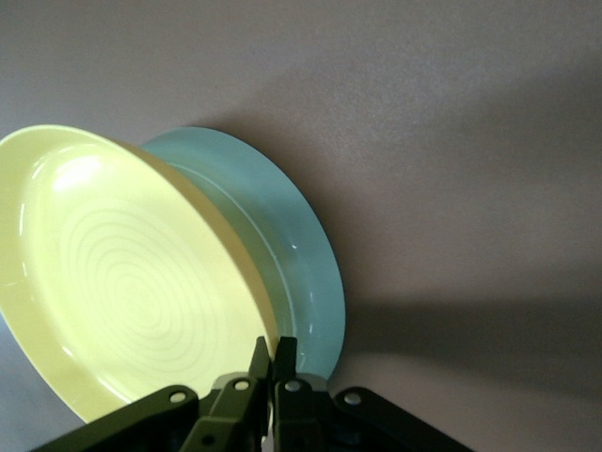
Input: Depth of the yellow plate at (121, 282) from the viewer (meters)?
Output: Roughly 0.20 m.
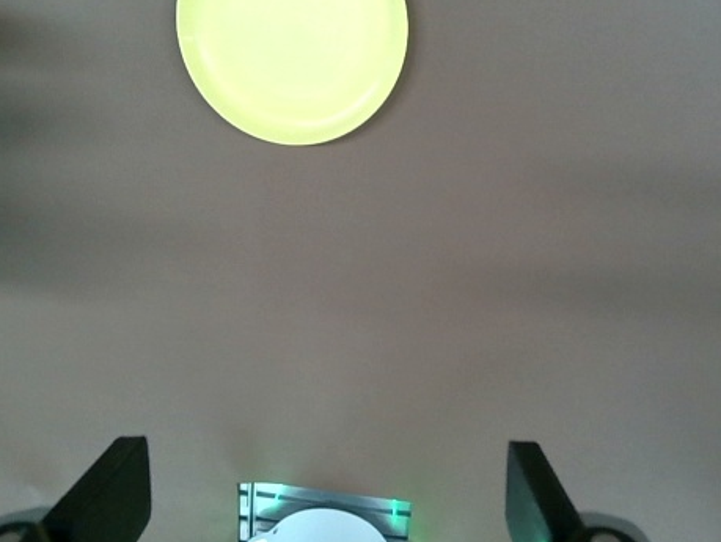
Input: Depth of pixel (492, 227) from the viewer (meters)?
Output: Roughly 0.54 m.
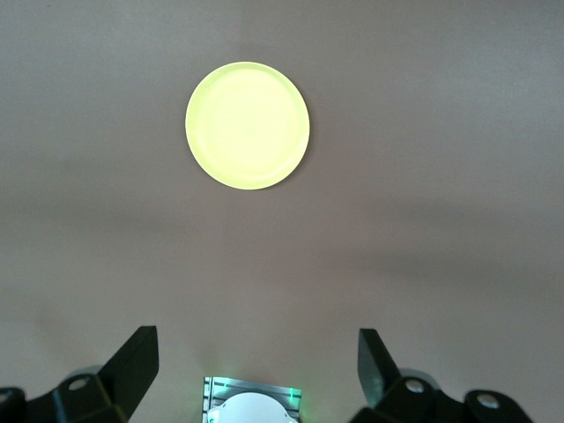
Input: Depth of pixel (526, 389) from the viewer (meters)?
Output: Roughly 0.63 m.
